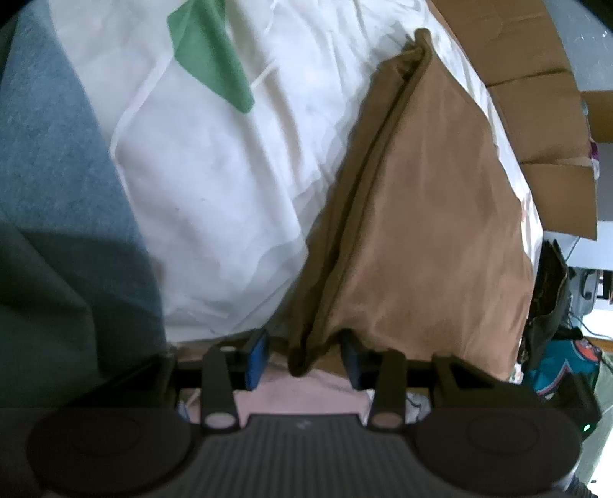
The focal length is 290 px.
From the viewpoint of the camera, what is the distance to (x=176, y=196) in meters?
0.12

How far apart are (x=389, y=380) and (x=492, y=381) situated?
35 mm

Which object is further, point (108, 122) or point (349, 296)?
point (349, 296)

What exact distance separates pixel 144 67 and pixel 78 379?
146 millimetres

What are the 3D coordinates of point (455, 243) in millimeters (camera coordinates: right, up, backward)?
(130, 14, -223)

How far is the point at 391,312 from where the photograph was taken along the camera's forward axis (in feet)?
0.59

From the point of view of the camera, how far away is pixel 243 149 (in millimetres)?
131

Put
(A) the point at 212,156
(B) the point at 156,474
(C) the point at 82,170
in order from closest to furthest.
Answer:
(B) the point at 156,474 < (C) the point at 82,170 < (A) the point at 212,156

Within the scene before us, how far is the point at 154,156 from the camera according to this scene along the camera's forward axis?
106 millimetres

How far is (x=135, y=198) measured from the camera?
10.5 centimetres

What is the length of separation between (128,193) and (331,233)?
0.357 ft

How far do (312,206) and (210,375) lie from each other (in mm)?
111

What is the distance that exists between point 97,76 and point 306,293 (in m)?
0.16

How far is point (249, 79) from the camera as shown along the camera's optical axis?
0.432 feet

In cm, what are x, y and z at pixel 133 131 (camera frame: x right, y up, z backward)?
(-7.7, 5.7, -9.9)

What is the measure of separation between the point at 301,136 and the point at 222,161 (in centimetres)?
5.3

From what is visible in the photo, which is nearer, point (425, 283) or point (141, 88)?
point (141, 88)

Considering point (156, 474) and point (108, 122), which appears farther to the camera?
point (108, 122)

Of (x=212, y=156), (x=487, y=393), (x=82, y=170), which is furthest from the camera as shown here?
(x=212, y=156)

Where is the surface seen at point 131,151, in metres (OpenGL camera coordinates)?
(-0.078, 0.047, -0.101)

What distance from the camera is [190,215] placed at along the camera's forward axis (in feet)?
0.39

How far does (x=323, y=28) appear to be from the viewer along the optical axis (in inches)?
6.37

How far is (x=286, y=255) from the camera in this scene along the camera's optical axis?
15.2 cm
